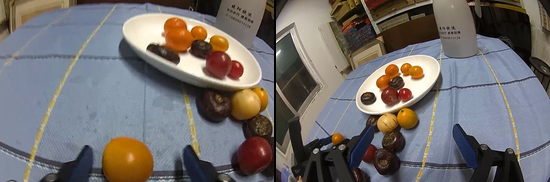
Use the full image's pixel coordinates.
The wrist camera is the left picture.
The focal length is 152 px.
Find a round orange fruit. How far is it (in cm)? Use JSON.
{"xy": [127, 162], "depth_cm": 9.3}
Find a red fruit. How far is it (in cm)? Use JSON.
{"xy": [254, 155], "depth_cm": 10.0}
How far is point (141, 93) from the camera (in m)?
0.176
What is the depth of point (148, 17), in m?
0.278
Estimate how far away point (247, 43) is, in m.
0.328
